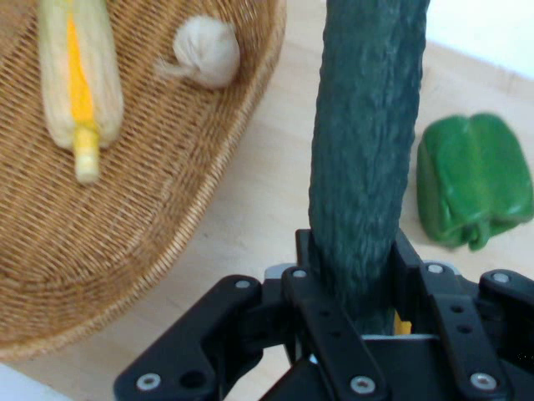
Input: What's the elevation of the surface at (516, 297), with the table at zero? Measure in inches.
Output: 9.0 inches.
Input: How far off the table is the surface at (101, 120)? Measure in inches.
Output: 1.9 inches.
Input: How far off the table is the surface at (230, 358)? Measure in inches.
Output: 9.0 inches.
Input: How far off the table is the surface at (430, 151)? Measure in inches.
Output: 2.0 inches.
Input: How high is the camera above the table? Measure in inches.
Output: 14.6 inches.
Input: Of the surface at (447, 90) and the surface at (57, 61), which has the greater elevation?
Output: The surface at (57, 61).
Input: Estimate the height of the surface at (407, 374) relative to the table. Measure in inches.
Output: 10.2 inches.
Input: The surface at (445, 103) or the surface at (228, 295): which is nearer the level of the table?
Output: The surface at (445, 103).
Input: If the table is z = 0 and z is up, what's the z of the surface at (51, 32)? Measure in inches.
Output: 2.4 inches.
